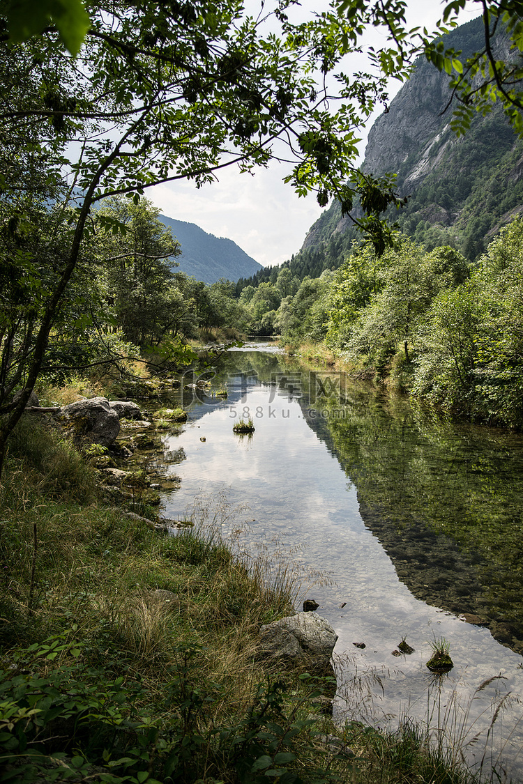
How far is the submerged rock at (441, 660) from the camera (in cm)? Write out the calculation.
Edges: (426, 664), (453, 664)
Actual size ≈ 35.3 cm
Size in the image = 453 - 426 = 27 px
Focal length ≈ 400 px
Depth = focal length × actual size / size in the image = 400 × 35.3 / 27 = 523.0 cm
